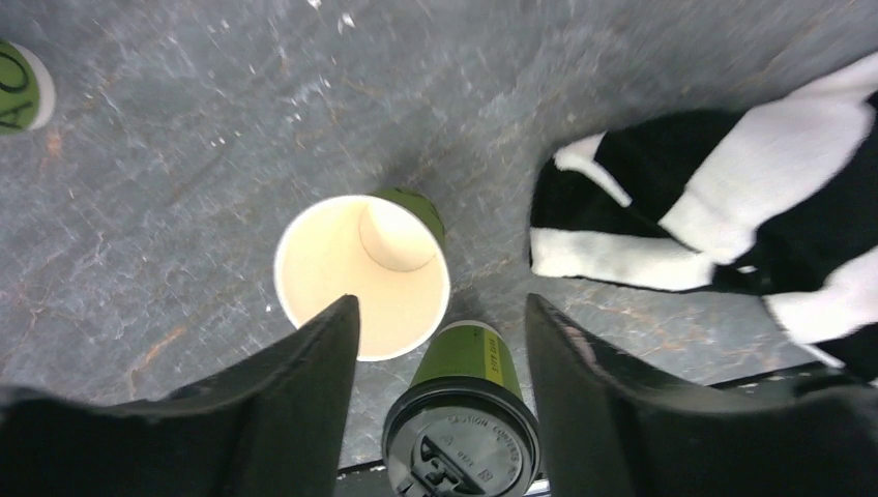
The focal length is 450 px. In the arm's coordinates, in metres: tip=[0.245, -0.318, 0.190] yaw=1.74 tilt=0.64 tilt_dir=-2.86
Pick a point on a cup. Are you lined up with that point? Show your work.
Cup: pixel (26, 80)
Going straight down, the gripper lands at: (464, 215)
Offset right in the picture ≈ -0.296 m
Offset up in the picture ≈ 0.095 m
Picture right, in the arm's axes = (cos(yaw), sin(yaw)) = (cos(1.74), sin(1.74)) = (-0.168, 0.986)
Picture up, in the arm's axes = (-sin(yaw), cos(yaw)) = (-0.986, -0.168)
Move = offset right × picture right + offset up × picture up = -0.296 × (-0.168, 0.986) + 0.095 × (-0.986, -0.168) = (-0.044, -0.308) m
New position = tip + move = (0.245, -0.318) + (-0.044, -0.308) = (0.201, -0.626) m
Length of the move = √((-0.044)² + (-0.308)²) = 0.311 m
Lined up (within 0.02 m)? 0.311 ≥ 0.02, so no
